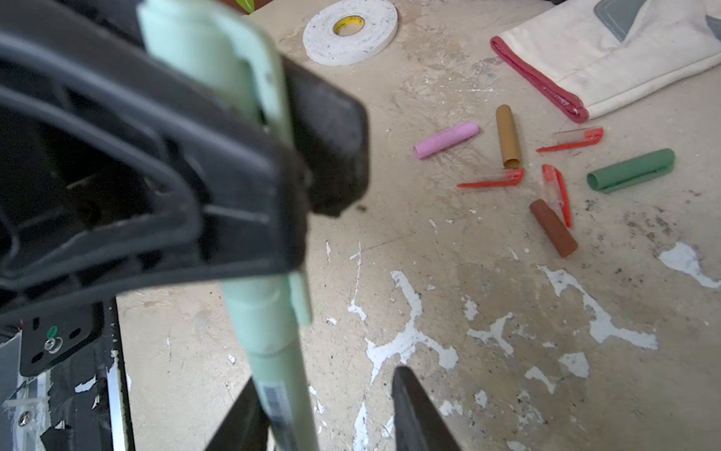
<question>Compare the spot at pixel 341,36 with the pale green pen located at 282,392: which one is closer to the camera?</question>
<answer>The pale green pen located at 282,392</answer>
